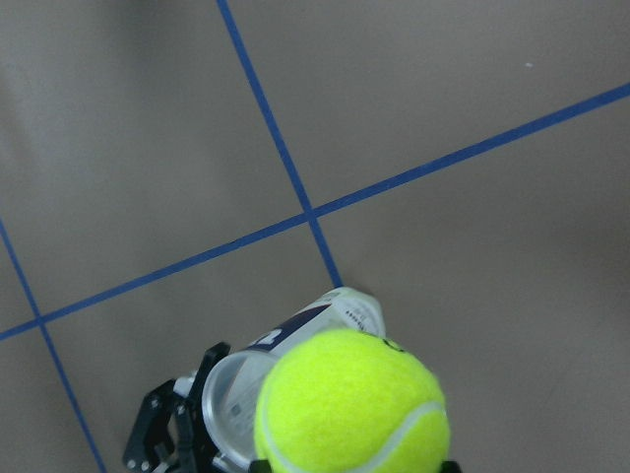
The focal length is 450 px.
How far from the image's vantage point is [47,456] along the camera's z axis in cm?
63.4

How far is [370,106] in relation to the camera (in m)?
0.432

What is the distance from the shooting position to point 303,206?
0.465 metres

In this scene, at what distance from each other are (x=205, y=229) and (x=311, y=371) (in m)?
0.380

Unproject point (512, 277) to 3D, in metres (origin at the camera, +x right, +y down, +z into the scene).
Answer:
(0.181, 0.039, 0.417)

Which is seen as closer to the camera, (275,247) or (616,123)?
(616,123)

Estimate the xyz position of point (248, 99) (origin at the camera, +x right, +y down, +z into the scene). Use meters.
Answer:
(-0.068, -0.139, 0.467)

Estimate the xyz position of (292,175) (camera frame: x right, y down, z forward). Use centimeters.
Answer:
(-2.3, -6.0, 46.3)

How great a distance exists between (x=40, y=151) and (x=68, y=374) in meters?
0.290

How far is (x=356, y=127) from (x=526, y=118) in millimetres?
150

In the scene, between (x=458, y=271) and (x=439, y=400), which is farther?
(x=458, y=271)

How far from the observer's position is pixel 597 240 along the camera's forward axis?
0.392m

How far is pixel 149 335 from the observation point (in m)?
0.549

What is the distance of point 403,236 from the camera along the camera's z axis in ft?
1.446

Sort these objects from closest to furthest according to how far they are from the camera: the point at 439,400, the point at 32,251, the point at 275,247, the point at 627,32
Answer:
1. the point at 439,400
2. the point at 627,32
3. the point at 275,247
4. the point at 32,251

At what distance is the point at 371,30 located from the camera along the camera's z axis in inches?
16.62

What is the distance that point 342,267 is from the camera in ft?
1.523

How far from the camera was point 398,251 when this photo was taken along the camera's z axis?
0.444 metres

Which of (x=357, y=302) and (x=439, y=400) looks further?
(x=357, y=302)

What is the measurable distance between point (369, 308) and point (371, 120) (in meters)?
0.177

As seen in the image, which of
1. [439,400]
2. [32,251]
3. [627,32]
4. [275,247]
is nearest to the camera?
[439,400]

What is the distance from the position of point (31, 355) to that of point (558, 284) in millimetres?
648

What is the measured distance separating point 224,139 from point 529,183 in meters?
0.301
